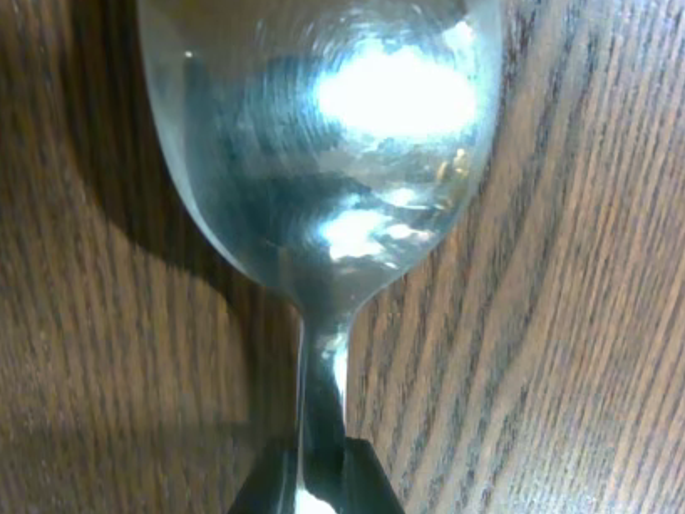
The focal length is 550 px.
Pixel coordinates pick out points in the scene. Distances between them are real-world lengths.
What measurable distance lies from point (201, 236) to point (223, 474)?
0.156 feet

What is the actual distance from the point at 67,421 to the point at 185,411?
0.068 ft

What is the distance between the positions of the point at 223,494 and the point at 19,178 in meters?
0.067

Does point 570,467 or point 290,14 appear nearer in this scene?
point 290,14

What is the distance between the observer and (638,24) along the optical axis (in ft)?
0.251

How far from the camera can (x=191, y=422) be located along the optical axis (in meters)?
0.095

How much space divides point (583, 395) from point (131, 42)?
9.5 cm

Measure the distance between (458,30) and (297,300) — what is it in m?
0.041

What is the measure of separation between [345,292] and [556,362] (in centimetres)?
4.5

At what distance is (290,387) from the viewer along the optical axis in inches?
3.69

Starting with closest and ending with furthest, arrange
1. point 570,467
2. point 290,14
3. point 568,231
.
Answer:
point 290,14 → point 568,231 → point 570,467

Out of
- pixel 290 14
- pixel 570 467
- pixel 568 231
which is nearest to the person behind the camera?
pixel 290 14

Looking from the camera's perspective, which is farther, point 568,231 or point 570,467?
point 570,467

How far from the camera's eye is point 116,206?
78 mm

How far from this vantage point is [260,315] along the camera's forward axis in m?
0.088

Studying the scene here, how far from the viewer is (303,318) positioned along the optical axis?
7.9 centimetres

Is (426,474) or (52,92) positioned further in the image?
(426,474)

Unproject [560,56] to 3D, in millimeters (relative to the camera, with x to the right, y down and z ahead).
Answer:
(30, -28, 77)

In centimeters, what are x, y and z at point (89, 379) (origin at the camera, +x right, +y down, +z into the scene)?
(-4.3, 2.1, 8.9)

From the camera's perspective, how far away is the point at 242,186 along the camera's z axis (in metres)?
0.070

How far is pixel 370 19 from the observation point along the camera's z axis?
0.065 m

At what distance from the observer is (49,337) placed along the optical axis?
3.36 inches

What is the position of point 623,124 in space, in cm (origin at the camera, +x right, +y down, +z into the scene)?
(4.1, -1.9, 8.2)
